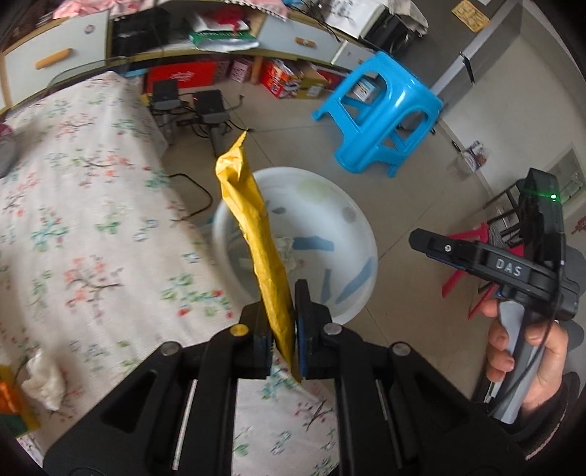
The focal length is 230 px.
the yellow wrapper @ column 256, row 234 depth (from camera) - 8.1 cm
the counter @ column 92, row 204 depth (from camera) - 14.2 cm
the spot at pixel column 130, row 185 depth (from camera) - 16.5 cm
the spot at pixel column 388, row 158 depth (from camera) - 84.4 cm
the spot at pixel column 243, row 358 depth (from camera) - 6.8 cm
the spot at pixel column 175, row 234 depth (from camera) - 16.6 cm
